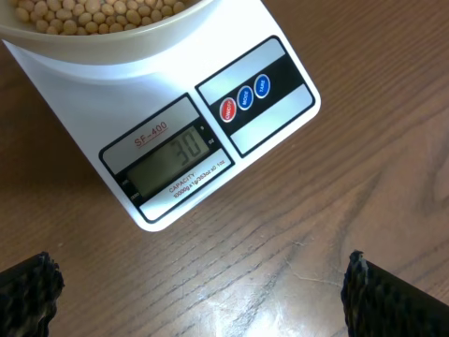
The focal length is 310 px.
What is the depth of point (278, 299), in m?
0.213
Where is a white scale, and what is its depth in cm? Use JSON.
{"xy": [174, 117], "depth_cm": 19.0}
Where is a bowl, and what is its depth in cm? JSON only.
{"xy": [123, 47], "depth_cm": 11.8}
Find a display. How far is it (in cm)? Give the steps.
Location: (184, 150)
Edge pixels: (134, 185), (201, 138)
Span in pixels = sqrt((201 - 134)^2 + (185 - 138)^2) = 82 px
Actual span: about 5.1 cm
Distance = focal length * actual span / span in pixels = 310 * 5.1 / 82 = 19.3 cm
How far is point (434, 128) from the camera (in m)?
0.240
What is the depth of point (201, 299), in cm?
20.5
